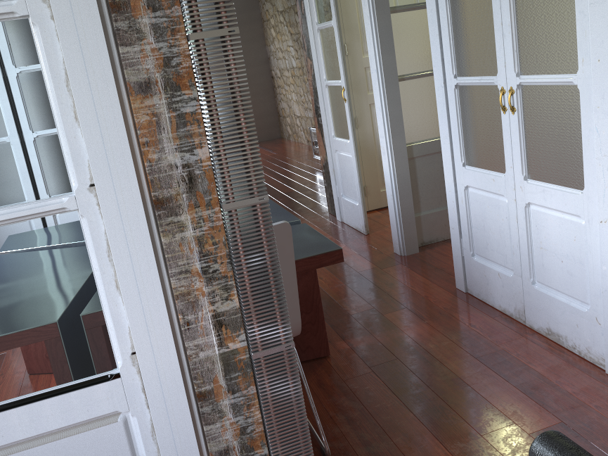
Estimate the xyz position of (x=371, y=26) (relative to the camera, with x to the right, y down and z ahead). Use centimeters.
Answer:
(42, -125, 382)

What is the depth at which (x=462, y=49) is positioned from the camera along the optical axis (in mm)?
2964

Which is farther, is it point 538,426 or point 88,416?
point 538,426

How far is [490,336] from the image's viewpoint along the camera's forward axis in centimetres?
294

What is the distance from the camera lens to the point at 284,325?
5.27 feet

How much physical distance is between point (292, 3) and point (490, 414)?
792 centimetres

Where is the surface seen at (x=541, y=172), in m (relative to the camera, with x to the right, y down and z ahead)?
(1.01, -0.24, 2.61)

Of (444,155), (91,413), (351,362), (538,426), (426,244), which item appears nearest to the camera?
(91,413)

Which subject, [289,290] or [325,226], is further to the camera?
[325,226]

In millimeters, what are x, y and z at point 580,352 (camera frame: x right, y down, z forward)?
(1170, 525, 2630)

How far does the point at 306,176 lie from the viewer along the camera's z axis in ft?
24.4

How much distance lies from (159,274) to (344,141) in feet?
11.1

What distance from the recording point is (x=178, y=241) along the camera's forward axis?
59.1 inches

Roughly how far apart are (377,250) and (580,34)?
2.43 meters

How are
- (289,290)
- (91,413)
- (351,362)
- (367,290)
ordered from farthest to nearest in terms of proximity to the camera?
(367,290)
(351,362)
(289,290)
(91,413)

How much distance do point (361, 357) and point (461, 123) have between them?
4.17ft

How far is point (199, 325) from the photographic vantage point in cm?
156

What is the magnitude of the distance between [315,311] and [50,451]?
155 centimetres

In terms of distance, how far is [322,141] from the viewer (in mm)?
5341

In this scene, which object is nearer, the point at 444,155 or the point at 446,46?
the point at 446,46

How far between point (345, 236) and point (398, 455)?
8.94 ft

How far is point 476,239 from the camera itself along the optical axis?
10.7ft

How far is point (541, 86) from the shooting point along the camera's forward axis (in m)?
2.48
